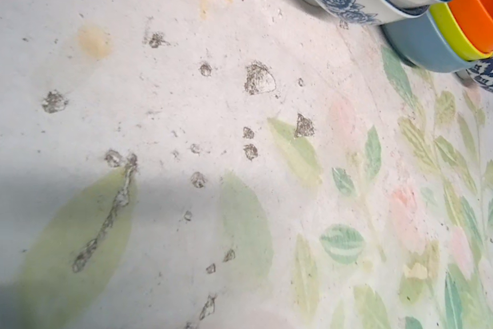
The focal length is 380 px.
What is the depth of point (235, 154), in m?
0.173
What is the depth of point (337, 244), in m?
0.206
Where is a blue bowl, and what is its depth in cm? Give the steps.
Location: (414, 36)
Edge pixels: (410, 62), (441, 33)
Size in pixels = sqrt((441 - 410)^2 + (62 - 33)^2) = 42 px
True size: about 3.3 cm
Depth = focal length * true size / size in pixels = 380 * 3.3 / 42 = 29.9 cm
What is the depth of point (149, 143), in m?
0.146
